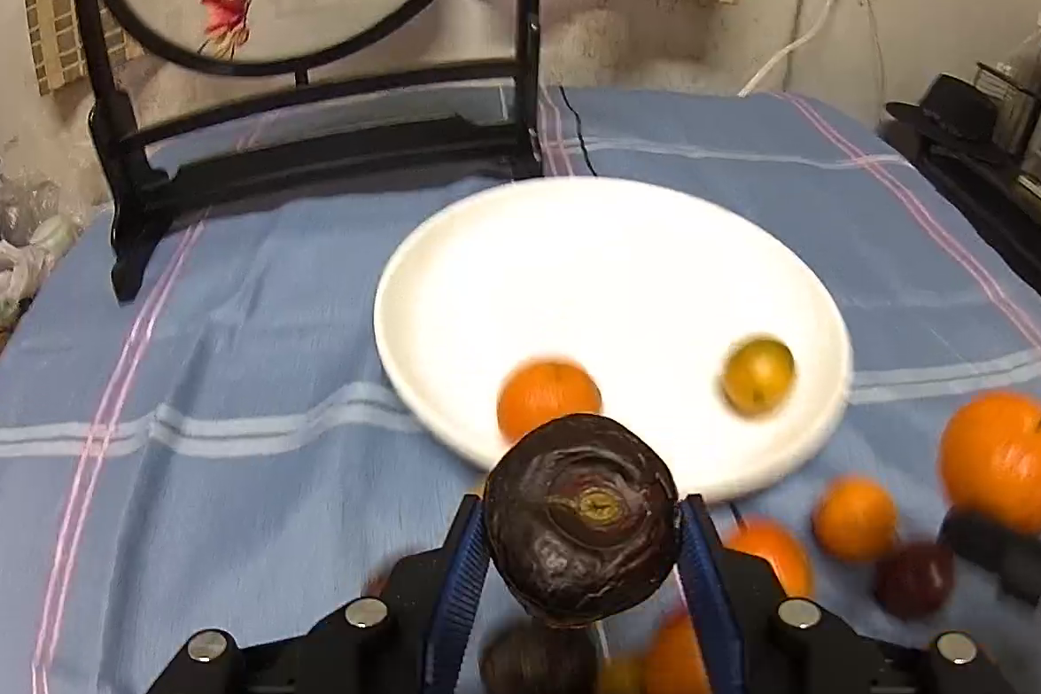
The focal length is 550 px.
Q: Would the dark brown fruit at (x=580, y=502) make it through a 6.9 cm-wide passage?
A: Yes
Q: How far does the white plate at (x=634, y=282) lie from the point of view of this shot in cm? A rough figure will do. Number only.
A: 34
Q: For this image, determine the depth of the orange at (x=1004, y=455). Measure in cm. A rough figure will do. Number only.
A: 11
